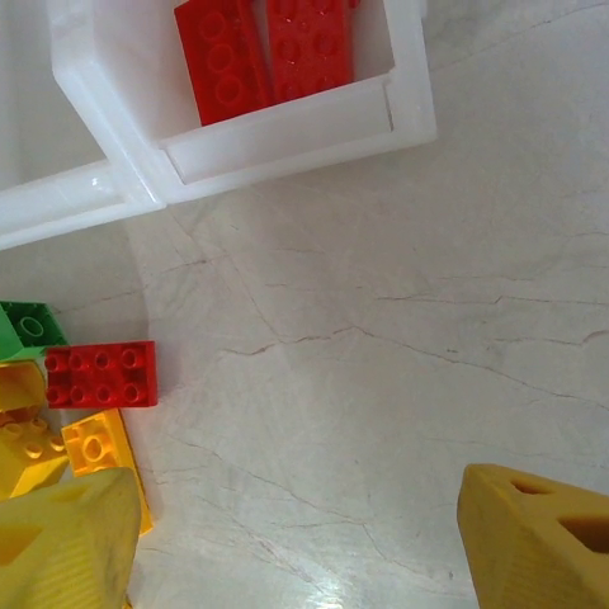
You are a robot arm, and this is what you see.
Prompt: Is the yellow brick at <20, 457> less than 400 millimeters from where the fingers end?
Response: yes

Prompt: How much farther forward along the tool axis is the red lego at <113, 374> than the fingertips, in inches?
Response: 5.3

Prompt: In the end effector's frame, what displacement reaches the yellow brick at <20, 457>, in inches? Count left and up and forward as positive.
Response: (+5.4, -4.2, +4.8)

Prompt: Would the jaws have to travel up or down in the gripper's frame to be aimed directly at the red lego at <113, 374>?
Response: down

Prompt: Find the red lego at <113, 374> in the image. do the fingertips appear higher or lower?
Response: lower

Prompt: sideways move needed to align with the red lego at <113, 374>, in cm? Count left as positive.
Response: +8.8

